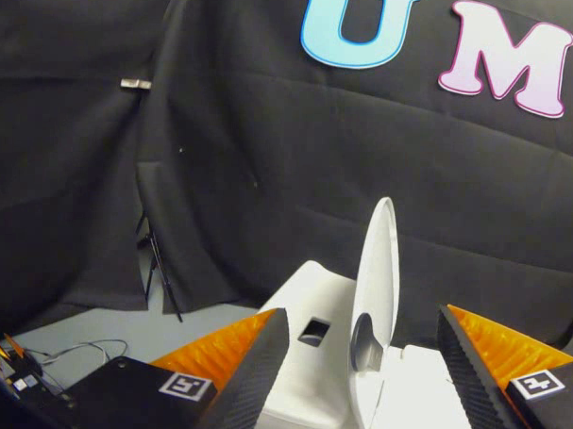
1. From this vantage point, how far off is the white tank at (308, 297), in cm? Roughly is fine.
It's about 58 cm away.
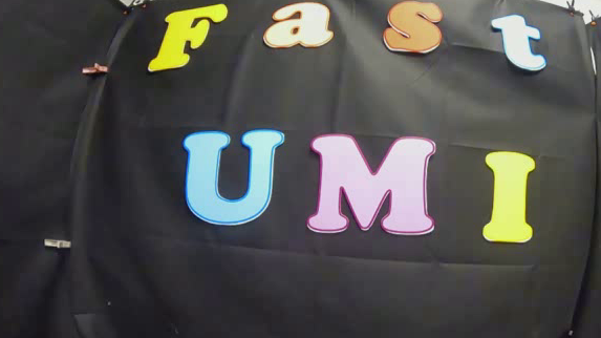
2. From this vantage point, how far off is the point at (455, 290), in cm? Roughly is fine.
It's about 88 cm away.
